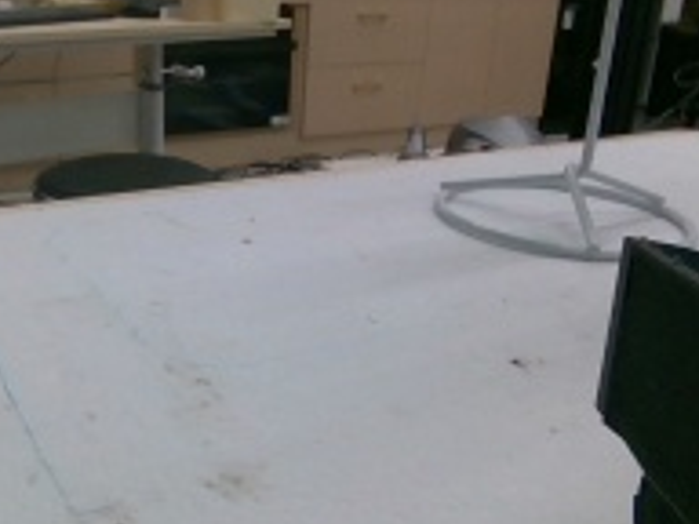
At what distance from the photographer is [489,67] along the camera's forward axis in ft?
11.069

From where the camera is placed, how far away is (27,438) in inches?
8.81

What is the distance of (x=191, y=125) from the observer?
280.0 centimetres

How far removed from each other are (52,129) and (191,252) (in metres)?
1.694

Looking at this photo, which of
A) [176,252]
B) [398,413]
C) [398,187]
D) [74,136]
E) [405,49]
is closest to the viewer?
[398,413]

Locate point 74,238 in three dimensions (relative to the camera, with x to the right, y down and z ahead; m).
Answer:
(-0.138, -0.012, 0.381)

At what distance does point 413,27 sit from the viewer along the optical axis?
310.2 cm

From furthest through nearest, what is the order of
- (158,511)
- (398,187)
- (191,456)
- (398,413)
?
(398,187), (398,413), (191,456), (158,511)

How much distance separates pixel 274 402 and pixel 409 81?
303.3cm

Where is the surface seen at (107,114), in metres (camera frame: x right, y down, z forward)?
(-0.637, -0.388, 2.000)

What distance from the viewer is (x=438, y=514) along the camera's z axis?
21.5cm

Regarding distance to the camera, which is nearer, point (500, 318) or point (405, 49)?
point (500, 318)

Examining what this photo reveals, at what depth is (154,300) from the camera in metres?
0.323

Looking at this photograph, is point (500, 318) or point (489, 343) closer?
point (489, 343)

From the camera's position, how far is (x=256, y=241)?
399 millimetres

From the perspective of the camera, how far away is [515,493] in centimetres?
22.8

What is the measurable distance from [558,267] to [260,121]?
2637mm

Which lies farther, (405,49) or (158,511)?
(405,49)

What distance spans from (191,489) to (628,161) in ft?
1.618

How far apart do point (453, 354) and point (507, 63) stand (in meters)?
3.294

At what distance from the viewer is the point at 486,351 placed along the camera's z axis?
1.007 feet

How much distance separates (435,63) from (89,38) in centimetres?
201.6

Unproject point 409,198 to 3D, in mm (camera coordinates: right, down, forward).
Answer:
(34, -39, 492)
